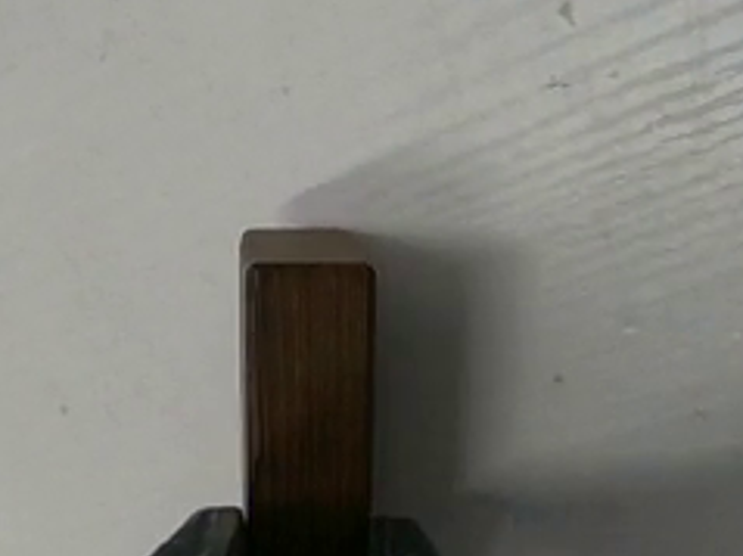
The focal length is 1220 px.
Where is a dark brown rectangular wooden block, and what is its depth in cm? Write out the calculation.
Location: (309, 281)
Endpoints: (247, 483), (371, 483)
Apparent size = 371 - 247 = 124 px
Actual size ≈ 1.5 cm
Distance from the camera = focal length * actual size / apparent size = 1220 * 1.5 / 124 = 14.8 cm
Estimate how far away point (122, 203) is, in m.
0.184
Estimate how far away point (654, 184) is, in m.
0.139
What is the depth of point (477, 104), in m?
0.149
